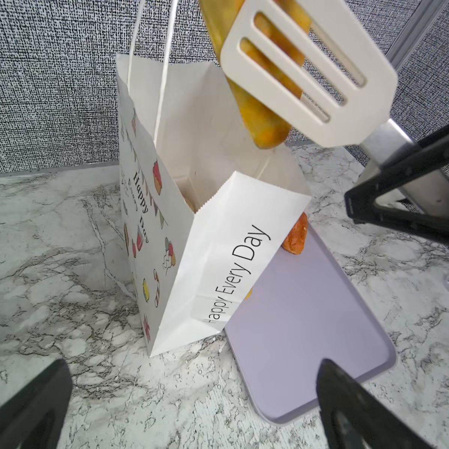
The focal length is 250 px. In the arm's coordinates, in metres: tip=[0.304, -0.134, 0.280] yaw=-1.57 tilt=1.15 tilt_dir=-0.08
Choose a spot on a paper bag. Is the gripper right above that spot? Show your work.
Paper bag: at (209, 253)
Going straight down, the gripper lands at: (149, 426)
Offset right in the picture ~ 0.027 m
Offset up in the picture ~ 0.092 m
Picture right, in the arm's axes = (cos(yaw), sin(yaw)) = (cos(-1.57), sin(-1.57)) = (0.001, -1.000)
Picture up, in the arm's axes = (-sin(yaw), cos(yaw)) = (1.000, 0.001)
Move = offset right * picture right + offset up * picture up = 0.027 * (0.001, -1.000) + 0.092 * (1.000, 0.001) = (0.092, -0.027) m
New position = tip + move = (0.304, -0.134) + (0.092, -0.027) = (0.396, -0.161) m
Length of the move = sqrt(0.092**2 + (-0.027)**2) = 0.096 m
Lined up (within 0.02 m)? 0.096 >= 0.02, so no
